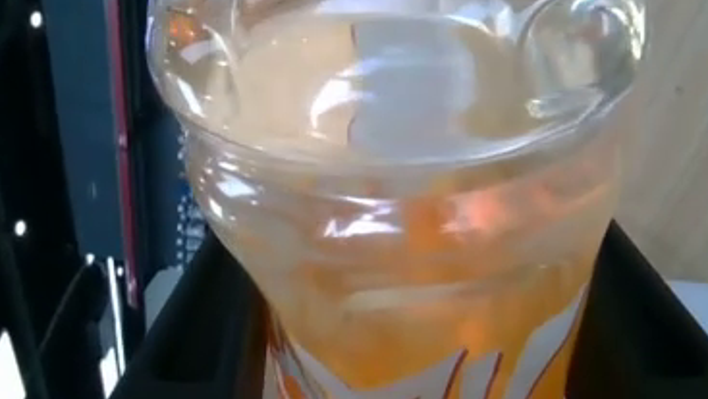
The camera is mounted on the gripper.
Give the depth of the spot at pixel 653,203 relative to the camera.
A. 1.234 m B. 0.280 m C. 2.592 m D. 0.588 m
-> B. 0.280 m
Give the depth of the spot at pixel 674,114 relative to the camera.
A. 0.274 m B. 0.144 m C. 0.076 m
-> A. 0.274 m
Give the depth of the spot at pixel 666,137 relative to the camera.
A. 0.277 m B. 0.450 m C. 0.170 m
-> A. 0.277 m
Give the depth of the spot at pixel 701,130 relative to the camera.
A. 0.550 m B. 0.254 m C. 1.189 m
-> B. 0.254 m
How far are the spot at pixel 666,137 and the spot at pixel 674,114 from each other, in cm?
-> 1.0 cm
